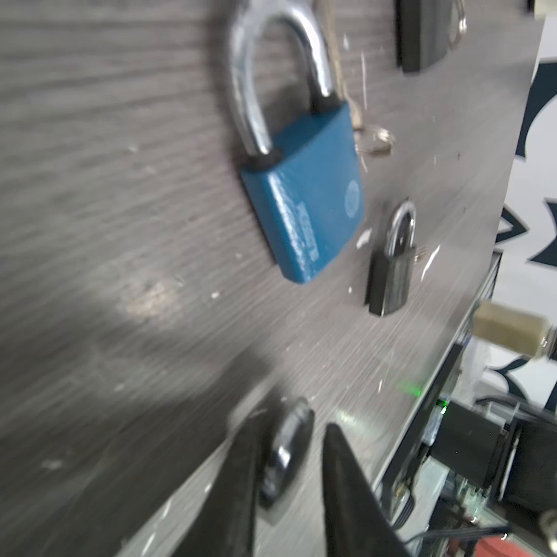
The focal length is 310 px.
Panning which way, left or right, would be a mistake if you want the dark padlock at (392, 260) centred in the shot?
left

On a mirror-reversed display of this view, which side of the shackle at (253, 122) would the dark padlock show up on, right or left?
left

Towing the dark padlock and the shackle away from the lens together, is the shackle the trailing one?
yes

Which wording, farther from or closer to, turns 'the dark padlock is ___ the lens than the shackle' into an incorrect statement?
closer to

